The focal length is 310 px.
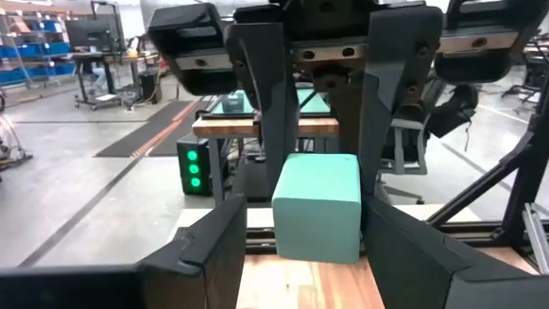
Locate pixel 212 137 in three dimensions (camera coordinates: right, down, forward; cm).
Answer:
(-34.9, -9.5, 173.6)

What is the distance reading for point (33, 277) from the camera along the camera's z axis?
36mm

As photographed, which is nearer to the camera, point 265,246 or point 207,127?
point 265,246

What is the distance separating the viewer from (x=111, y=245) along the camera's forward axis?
83.91 inches

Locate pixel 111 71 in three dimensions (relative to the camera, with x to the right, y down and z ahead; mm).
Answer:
(-3295, -1678, 6261)

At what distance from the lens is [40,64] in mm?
6047

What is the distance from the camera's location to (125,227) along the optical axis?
2.34m

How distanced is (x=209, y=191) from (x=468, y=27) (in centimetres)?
268.3

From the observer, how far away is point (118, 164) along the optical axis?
3473mm

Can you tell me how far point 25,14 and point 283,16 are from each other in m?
7.46

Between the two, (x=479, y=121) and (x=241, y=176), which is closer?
(x=241, y=176)

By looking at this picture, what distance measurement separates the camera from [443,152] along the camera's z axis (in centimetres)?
334.1

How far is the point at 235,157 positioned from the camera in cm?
282.6

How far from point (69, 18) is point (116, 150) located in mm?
3839

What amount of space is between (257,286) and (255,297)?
0.03 m

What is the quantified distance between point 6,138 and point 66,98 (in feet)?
9.07

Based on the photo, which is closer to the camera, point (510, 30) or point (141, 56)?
point (510, 30)

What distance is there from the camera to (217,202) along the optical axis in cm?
193.6

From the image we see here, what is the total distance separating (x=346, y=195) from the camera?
0.344 ft

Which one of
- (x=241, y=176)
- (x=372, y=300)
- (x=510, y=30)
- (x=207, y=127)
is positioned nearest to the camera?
(x=510, y=30)

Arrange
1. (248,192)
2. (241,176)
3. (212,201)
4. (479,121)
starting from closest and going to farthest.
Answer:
1. (248,192)
2. (241,176)
3. (212,201)
4. (479,121)

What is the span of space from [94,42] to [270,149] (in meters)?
7.22

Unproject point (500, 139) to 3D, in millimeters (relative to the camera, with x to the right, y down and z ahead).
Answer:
(2781, -187, 3646)
